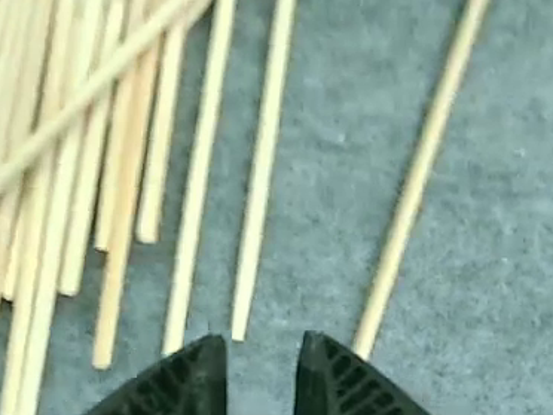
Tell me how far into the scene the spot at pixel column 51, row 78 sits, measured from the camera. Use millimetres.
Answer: 220 mm
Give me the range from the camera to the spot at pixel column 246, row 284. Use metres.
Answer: 0.218 m
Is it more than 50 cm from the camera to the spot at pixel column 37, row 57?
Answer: No
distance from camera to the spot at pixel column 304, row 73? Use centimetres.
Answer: 22.8 cm
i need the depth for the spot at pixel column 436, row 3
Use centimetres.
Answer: 23.2 cm
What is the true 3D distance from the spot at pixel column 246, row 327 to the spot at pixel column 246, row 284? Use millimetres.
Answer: 14 mm
